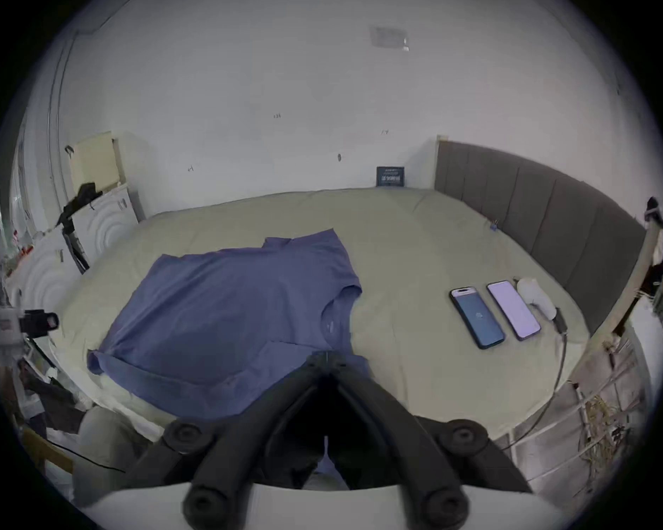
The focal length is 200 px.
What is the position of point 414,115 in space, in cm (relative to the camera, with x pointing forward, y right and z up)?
(89.5, 48.9, 87.4)

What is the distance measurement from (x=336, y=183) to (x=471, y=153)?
0.763 m

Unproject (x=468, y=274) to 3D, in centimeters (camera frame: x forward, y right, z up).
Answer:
(41.8, 33.4, -2.3)

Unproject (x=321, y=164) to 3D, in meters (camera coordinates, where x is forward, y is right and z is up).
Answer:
(1.076, -0.054, 0.584)

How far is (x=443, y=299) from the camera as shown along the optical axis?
371mm

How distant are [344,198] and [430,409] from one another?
0.885 meters

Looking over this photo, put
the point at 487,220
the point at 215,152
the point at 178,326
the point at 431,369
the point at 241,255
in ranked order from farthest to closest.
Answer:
the point at 215,152, the point at 487,220, the point at 241,255, the point at 178,326, the point at 431,369

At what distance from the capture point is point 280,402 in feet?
0.202

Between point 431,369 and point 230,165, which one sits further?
point 230,165

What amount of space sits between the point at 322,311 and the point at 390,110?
115.3 centimetres

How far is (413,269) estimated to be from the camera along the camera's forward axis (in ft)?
1.479

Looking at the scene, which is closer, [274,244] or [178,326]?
[178,326]

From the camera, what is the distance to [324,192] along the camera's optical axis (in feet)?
3.443

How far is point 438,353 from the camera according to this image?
281 millimetres

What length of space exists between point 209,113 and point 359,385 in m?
1.422

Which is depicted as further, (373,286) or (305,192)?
(305,192)

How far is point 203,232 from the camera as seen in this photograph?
704 millimetres

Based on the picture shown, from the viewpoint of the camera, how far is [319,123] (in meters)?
0.938

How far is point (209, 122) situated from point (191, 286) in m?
1.082

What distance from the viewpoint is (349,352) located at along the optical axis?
0.298 metres

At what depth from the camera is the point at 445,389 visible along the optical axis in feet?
0.754

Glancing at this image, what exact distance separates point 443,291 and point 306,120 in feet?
3.551

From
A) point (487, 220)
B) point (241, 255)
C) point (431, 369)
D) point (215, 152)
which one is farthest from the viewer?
point (215, 152)
